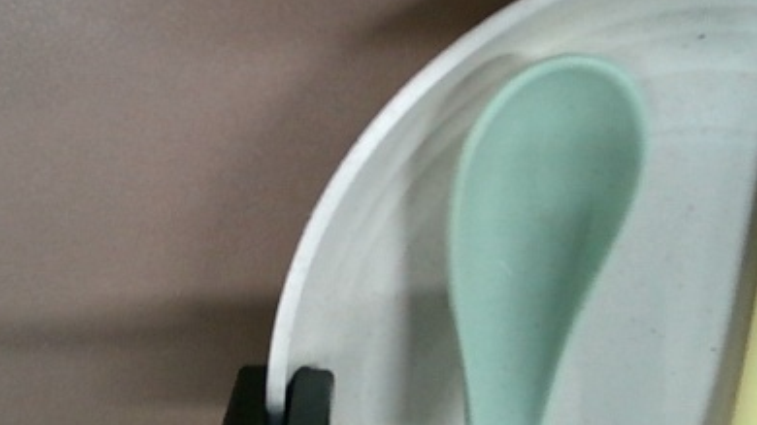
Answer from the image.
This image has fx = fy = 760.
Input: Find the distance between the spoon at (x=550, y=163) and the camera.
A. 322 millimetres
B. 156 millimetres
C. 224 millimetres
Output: B
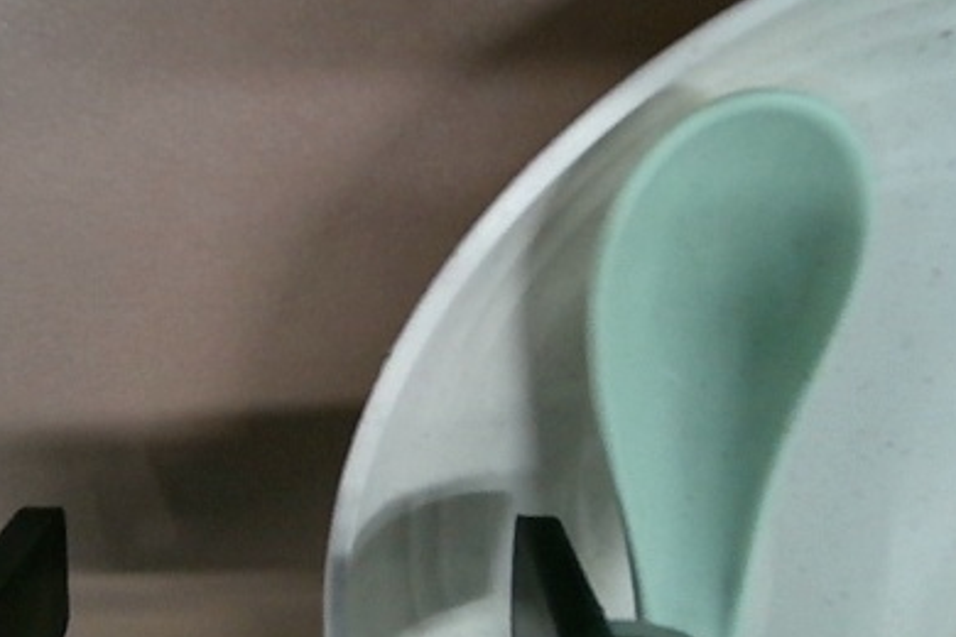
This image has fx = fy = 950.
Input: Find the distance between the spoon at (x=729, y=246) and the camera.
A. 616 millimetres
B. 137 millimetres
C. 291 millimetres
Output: B
